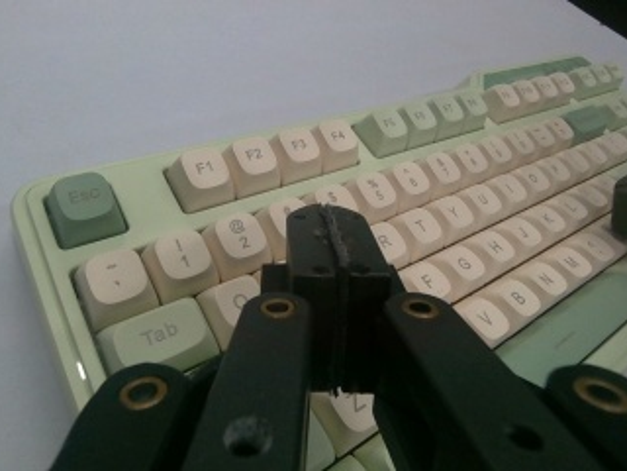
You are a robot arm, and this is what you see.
(1) What's the depth of the tab key seen at column 157, row 336 in this frame, in centimeters? Just the number.
Solution: 10.4
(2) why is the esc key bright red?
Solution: it's not red, it's green
(3) From the tab key seen at column 157, row 336, how far is pixel column 269, row 417, in centimeters? Just the number.
Solution: 6.4
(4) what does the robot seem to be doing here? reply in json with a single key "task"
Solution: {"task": "reaching toward a keyboard, maybe to press a key"}
(5) What's the range from the camera to pixel column 269, row 417, in centimeters? Just the number.
Solution: 5.0
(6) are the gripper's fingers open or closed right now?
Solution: closed, fingers together
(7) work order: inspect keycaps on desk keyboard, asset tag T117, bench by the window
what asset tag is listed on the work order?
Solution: the asset tag listed is T117.
